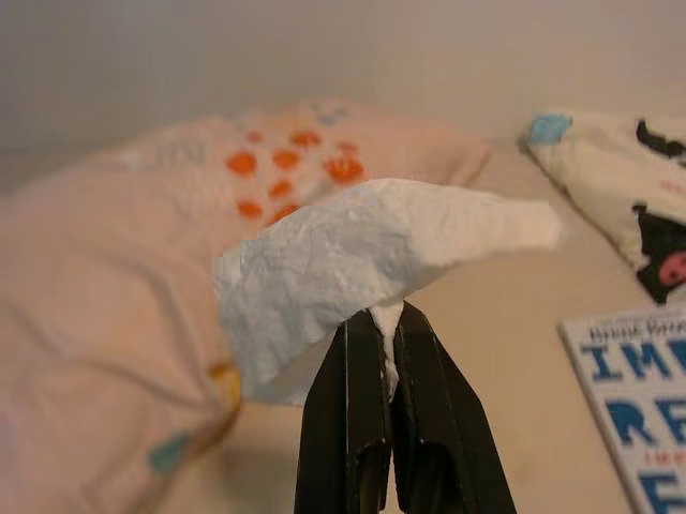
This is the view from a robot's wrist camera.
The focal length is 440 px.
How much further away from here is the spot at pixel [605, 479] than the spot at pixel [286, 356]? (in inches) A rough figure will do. 8 inches
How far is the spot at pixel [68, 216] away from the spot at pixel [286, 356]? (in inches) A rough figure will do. 13 inches
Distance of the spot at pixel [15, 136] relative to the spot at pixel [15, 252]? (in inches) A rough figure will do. 28 inches
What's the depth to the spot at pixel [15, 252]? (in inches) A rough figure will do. 13 inches
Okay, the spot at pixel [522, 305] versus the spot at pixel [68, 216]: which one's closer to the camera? The spot at pixel [68, 216]
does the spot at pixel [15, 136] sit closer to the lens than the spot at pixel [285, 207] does No
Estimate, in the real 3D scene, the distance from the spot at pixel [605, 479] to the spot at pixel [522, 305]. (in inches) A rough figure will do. 7 inches
